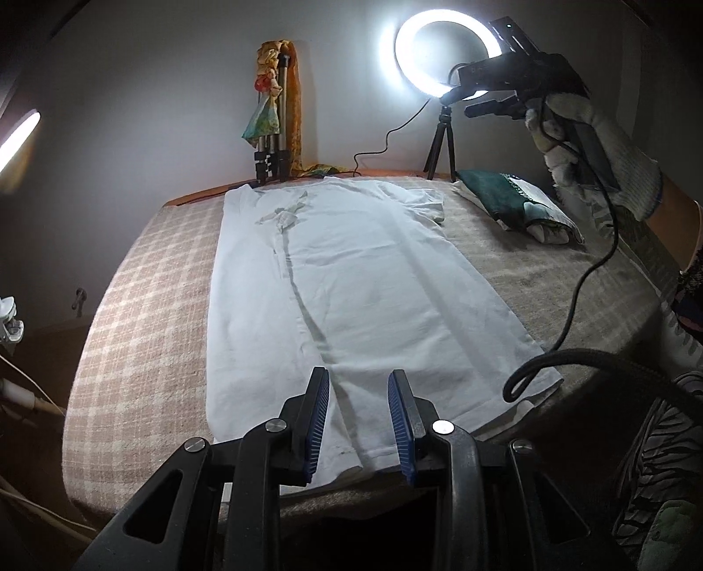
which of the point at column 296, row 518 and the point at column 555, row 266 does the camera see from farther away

point at column 555, row 266

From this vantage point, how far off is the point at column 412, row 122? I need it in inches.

22.9

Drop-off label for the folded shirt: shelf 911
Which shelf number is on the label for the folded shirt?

Shelf 911

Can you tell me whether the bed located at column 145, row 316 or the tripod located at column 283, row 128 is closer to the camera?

bed

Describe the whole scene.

A white garment is spread out on a surface covered with a checked cloth, in a room with a plain wall. A glowing light on a stand and a folded green and white cloth item are toward the back. A gloved hand holds a black gripper device on the right, and dark gripper jaws reach in from the bottom.

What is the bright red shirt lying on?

The shirt is white, not red, and it is lying on a checked cloth.

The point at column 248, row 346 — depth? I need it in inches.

8.9

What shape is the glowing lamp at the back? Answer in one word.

Ring

